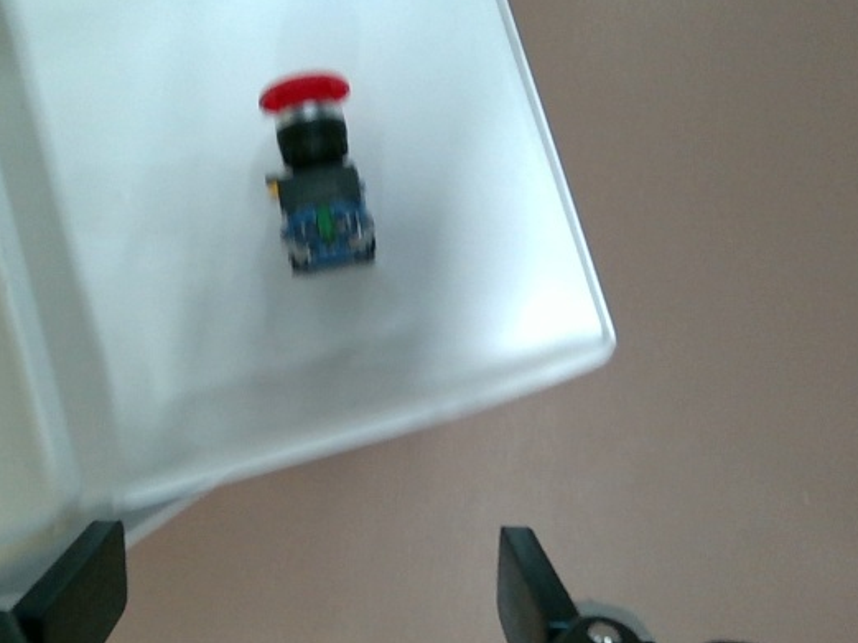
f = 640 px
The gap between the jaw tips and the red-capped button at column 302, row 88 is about 177 millimeters.
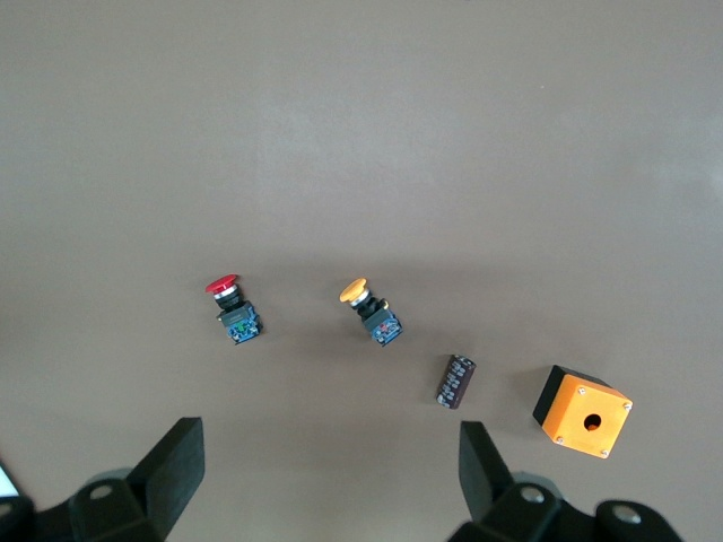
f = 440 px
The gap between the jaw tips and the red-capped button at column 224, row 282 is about 375 millimeters.
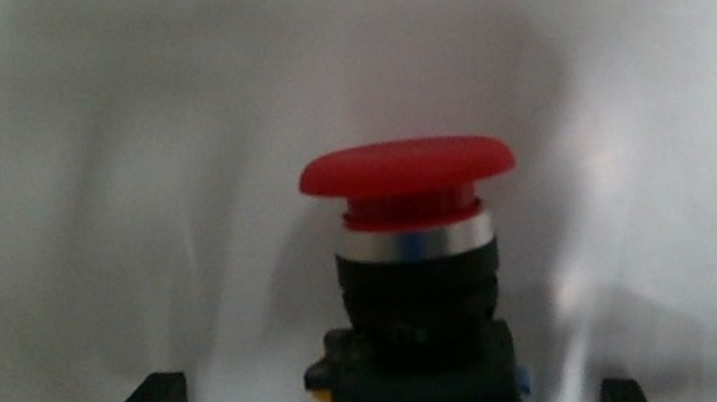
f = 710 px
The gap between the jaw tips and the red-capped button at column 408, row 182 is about 68 millimeters.
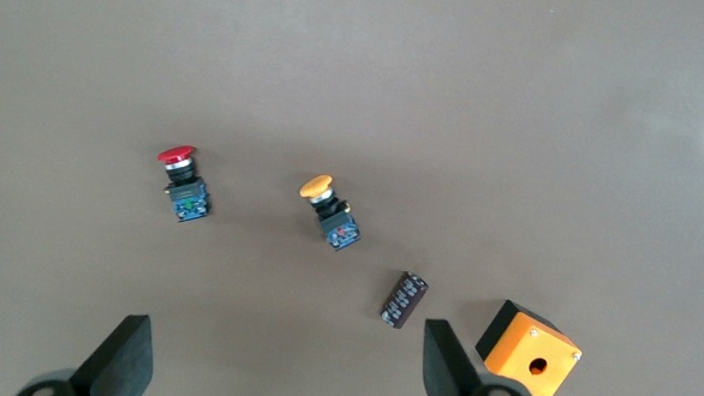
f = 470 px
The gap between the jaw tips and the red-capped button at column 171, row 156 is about 361 millimeters.
